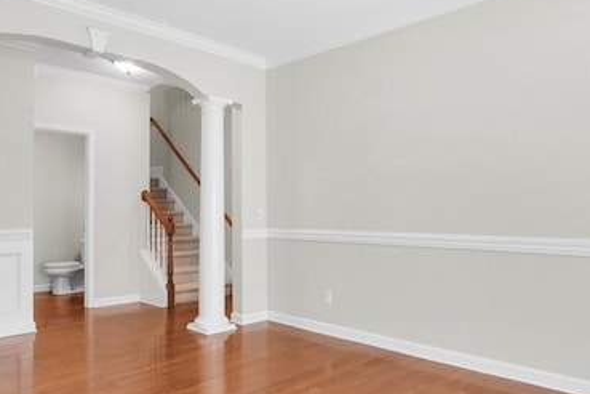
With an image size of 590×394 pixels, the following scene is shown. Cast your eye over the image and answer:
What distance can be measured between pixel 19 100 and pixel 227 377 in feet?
11.4

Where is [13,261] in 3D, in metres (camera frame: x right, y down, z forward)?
(-2.77, 0.64, 4.59)

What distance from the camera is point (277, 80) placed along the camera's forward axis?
5.13 m

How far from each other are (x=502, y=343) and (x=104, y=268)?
4546 millimetres

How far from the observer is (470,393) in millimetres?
3126

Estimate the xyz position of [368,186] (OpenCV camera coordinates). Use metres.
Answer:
(0.65, -0.09, 4.32)

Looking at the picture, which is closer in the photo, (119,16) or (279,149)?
(119,16)

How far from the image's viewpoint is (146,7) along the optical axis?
3818 millimetres

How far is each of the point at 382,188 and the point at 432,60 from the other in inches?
43.6

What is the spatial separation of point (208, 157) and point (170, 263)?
166cm

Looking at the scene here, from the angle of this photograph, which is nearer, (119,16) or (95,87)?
(119,16)

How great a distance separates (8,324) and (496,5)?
5049 mm

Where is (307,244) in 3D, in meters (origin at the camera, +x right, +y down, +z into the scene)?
(0.12, 0.48, 4.82)

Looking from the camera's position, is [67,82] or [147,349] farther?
[67,82]

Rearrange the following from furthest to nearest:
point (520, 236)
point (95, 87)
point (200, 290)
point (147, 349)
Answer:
1. point (95, 87)
2. point (200, 290)
3. point (147, 349)
4. point (520, 236)

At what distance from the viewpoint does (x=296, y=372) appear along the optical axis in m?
3.50

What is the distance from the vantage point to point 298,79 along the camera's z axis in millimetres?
4924

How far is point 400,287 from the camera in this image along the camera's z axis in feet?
13.3

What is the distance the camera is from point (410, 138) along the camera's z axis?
159 inches

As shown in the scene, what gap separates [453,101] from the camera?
3779mm

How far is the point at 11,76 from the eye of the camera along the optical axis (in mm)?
4687

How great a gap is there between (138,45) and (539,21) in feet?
10.1

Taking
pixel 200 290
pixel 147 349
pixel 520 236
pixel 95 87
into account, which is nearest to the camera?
pixel 520 236
